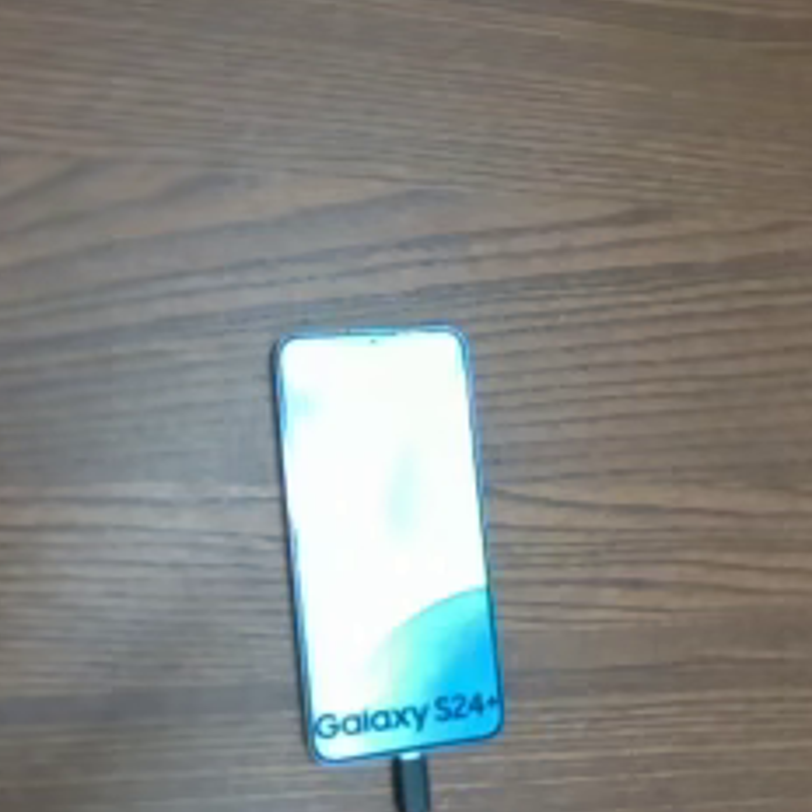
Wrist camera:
The length of the phone is what?
6.2in

How wide is the phone, so I know how far to open the claw?
2.8in

